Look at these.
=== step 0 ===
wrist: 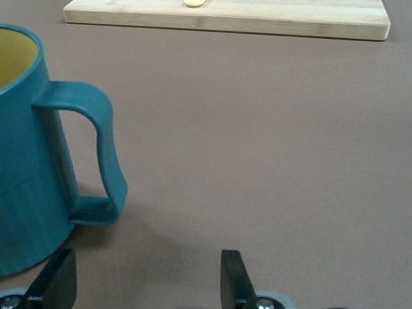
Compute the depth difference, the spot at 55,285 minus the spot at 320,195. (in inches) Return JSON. {"estimate_in": -3.7}
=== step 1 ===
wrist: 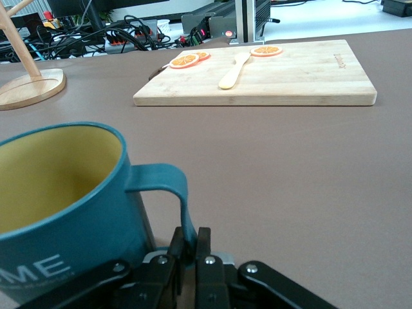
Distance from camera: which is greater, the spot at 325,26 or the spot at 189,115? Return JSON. {"estimate": "spot at 325,26"}
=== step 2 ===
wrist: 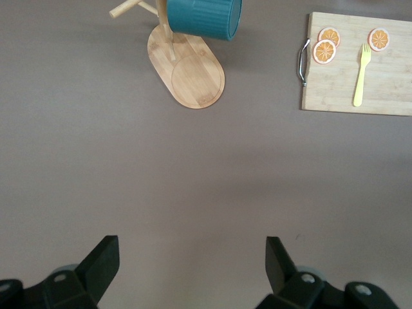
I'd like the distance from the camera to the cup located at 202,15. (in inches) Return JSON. {"estimate_in": 14.5}
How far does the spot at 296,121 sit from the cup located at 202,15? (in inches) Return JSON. {"estimate_in": 15.5}
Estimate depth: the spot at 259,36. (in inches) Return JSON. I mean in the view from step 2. {"estimate_in": 24.3}
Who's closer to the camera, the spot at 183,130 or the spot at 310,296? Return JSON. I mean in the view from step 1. {"estimate": "spot at 310,296"}
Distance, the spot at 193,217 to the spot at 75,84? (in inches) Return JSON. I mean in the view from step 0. {"estimate_in": 3.8}
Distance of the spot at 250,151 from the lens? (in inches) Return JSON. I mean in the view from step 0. {"estimate_in": 10.0}
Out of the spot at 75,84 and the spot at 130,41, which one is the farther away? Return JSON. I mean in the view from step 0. {"estimate": "spot at 130,41"}
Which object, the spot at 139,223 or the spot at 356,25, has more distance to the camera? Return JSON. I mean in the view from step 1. {"estimate": "spot at 356,25"}
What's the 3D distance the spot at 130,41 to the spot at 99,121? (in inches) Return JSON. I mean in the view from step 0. {"estimate_in": 9.8}
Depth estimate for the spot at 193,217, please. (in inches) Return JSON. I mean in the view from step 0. {"estimate_in": 8.4}
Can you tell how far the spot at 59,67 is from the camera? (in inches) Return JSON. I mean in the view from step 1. {"estimate_in": 26.4}
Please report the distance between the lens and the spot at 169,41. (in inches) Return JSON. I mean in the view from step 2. {"estimate_in": 20.3}
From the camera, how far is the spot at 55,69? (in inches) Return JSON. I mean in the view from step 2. {"estimate_in": 22.3}
